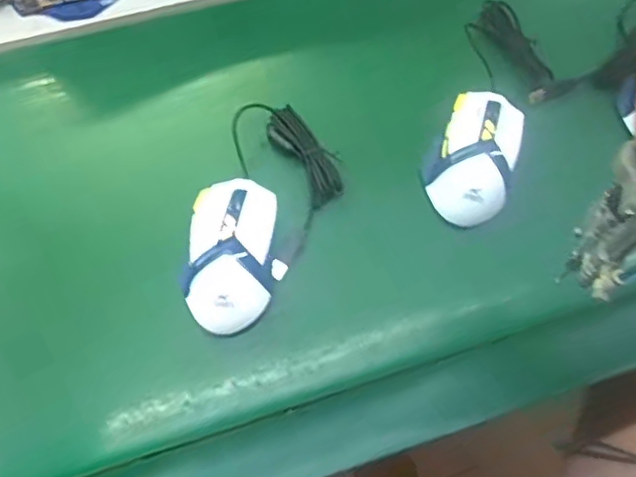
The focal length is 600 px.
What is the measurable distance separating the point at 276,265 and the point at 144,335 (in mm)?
146

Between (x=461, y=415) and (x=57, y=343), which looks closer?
(x=461, y=415)

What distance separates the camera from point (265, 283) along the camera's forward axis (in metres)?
0.477

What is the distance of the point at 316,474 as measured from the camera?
444 millimetres

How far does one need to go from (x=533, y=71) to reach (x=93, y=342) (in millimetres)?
473

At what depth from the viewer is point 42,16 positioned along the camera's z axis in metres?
0.609

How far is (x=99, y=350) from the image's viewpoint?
528 mm

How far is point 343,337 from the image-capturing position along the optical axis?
47.9cm

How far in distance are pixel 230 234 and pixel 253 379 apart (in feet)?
0.365

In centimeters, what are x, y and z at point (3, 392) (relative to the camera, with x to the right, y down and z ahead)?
(-25.2, 12.3, 49.2)

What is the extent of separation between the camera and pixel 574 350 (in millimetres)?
474

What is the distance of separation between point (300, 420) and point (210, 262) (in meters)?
0.136

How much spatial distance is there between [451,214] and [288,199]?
5.46 inches

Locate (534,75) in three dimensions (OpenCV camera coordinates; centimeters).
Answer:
(20.7, -15.5, 55.6)

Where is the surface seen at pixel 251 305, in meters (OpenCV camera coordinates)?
(-0.050, 0.051, 0.458)

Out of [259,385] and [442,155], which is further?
[442,155]

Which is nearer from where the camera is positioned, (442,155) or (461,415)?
(461,415)

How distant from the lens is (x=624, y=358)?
467mm

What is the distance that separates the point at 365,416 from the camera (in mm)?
455

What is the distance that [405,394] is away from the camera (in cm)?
46.1

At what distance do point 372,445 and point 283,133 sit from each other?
0.887 feet
